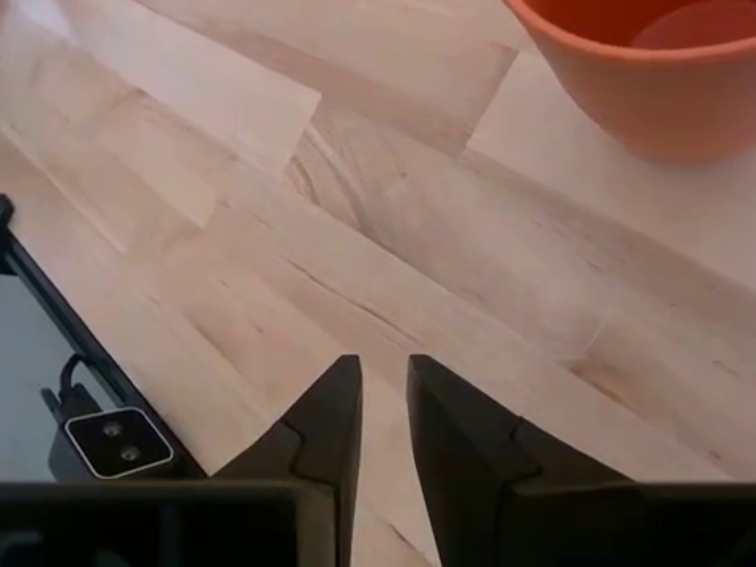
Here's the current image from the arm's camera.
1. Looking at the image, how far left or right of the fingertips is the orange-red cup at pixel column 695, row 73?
right: 47 millimetres
